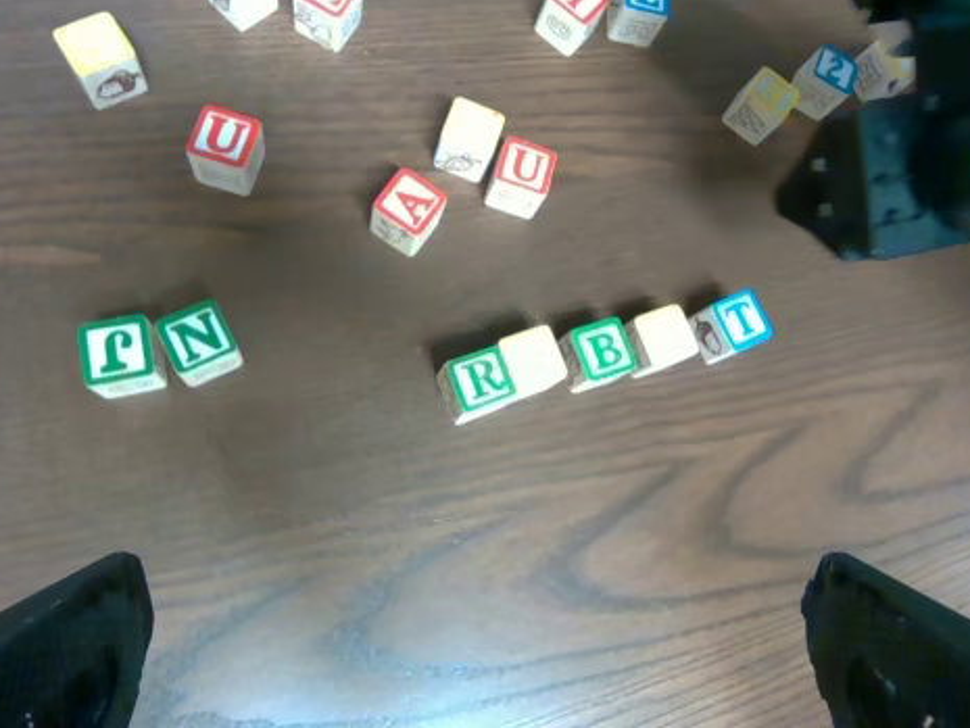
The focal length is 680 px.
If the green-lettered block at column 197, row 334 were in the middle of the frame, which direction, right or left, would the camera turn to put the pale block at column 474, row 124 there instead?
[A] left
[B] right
[B]
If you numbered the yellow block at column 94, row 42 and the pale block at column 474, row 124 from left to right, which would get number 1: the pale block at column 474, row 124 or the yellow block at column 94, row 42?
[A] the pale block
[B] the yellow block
[B]
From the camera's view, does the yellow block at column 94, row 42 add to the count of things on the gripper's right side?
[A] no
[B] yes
[A]
